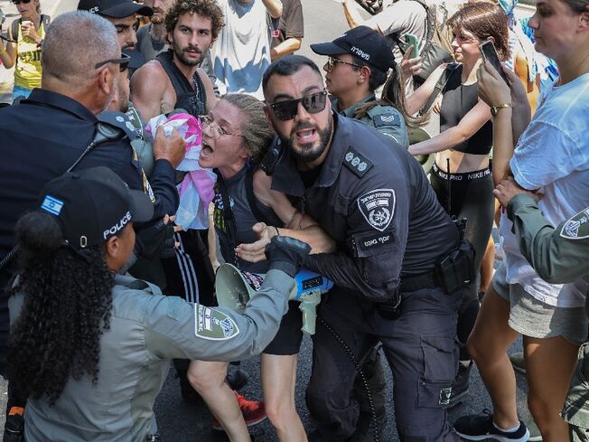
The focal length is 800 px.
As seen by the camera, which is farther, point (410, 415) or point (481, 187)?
point (481, 187)

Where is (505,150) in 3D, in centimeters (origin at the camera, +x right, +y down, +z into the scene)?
(87, -29, 328)

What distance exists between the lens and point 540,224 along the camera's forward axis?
2.67 meters

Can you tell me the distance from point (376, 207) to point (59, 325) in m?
1.27

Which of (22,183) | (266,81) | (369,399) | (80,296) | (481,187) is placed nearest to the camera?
(80,296)

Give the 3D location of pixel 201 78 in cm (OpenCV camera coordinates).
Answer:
(-59, -91, 510)

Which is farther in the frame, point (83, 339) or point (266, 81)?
point (266, 81)

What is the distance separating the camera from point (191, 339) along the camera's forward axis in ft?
7.67

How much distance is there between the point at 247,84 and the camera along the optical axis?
21.3ft

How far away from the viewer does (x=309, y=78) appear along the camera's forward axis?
314cm

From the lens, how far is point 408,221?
326cm

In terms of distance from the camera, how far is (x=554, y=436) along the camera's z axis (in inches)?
134

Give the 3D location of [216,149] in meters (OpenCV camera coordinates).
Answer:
(-0.34, -0.31, 3.52)

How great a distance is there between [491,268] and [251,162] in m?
2.39

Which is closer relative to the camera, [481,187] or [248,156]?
[248,156]

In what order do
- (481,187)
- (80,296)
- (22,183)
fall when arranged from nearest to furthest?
(80,296), (22,183), (481,187)

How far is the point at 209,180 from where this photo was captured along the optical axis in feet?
13.3

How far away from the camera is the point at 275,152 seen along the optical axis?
3326mm

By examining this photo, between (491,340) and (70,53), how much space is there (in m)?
2.21

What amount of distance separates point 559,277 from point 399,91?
1999 millimetres

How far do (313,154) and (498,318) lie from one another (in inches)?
47.7

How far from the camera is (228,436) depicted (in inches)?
152

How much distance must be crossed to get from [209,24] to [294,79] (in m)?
1.98
